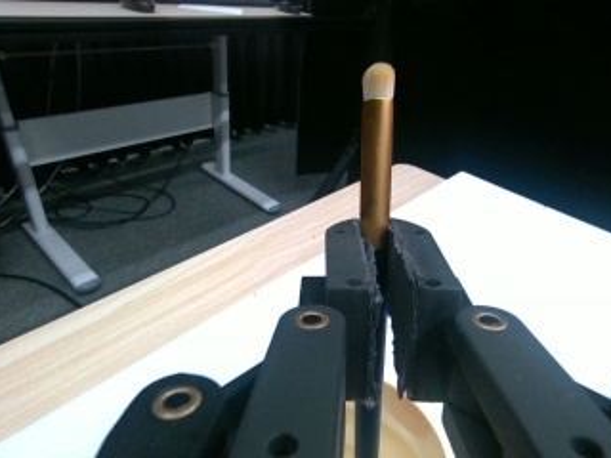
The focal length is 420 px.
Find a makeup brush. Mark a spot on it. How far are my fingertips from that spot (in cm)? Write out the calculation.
Where the fingertips would meet: at (373, 256), depth ≈ 11.4 cm
Makeup brush: at (379, 77), depth ≈ 8.9 cm
Ahead = object depth − fingertip depth = 8.9 − 11.4 = -2.5 cm
Right of the fingertips ≈ -0.1 cm
Down from the fingertips ≈ -4.0 cm
Distance = √(ahead² + right² + down²) = √((-2.5)² + (-0.1)² + (-4.0)²) = 4.7 cm
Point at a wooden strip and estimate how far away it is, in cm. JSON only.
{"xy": [18, 380], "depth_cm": 29.0}
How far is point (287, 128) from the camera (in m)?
2.60
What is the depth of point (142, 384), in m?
0.28
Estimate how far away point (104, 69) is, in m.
1.65
